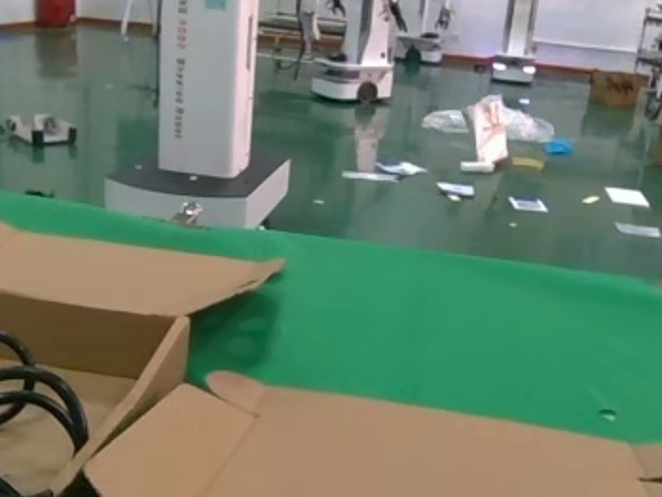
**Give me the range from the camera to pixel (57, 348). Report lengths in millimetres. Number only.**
511

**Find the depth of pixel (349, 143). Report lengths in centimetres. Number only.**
444.6

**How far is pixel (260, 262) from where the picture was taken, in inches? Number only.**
28.3

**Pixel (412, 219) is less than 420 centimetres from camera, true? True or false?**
True

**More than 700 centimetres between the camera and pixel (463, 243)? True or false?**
False

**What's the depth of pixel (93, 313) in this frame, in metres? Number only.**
0.499

